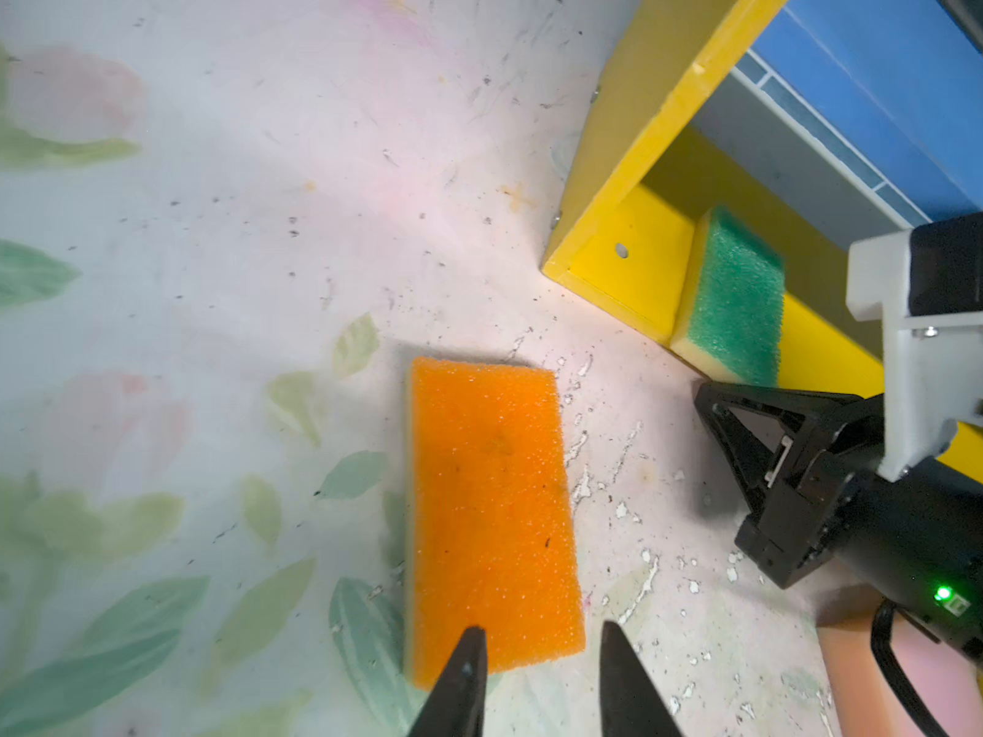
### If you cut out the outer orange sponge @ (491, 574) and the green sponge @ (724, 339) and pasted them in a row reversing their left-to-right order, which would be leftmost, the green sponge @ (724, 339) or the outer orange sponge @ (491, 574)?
the green sponge

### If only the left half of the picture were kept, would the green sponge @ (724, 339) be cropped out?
yes

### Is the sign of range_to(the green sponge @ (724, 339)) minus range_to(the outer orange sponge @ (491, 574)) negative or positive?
positive

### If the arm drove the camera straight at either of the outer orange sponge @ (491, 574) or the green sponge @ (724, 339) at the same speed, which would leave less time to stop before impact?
the outer orange sponge

